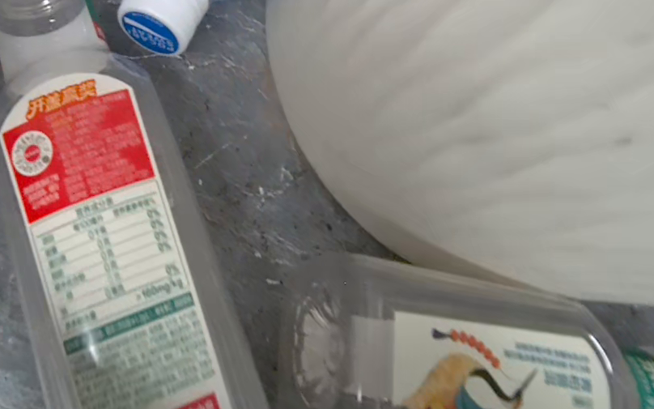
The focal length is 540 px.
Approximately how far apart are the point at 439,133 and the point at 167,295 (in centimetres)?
9.0

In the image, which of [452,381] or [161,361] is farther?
[452,381]

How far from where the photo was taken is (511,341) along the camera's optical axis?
0.21m

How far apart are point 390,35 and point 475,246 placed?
0.08 m

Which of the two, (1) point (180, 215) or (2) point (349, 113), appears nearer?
(1) point (180, 215)

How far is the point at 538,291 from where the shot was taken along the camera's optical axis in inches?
8.77

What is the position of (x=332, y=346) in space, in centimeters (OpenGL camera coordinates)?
(-0.1, -4.3, -19.5)

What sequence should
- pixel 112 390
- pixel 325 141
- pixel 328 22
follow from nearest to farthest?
pixel 112 390 → pixel 328 22 → pixel 325 141

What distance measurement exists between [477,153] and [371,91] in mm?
38

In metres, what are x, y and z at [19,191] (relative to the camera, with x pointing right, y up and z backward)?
(-0.089, 0.002, -0.144)

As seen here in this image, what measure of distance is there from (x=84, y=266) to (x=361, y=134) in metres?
0.11

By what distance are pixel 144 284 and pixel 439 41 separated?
100 mm

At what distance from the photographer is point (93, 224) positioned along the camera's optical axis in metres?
0.14

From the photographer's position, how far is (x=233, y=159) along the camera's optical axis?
23.6 centimetres

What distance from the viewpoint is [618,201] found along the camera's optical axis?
15.3cm

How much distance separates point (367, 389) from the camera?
18.1 centimetres

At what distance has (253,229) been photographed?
236 mm

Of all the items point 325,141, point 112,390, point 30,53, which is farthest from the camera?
point 325,141

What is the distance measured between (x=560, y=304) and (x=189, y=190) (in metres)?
0.13

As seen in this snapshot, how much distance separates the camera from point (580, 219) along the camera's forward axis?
0.17 m

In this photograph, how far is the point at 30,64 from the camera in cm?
16.5

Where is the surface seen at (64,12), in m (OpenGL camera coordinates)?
(-0.092, 0.063, -0.172)

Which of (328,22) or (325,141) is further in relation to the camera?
(325,141)
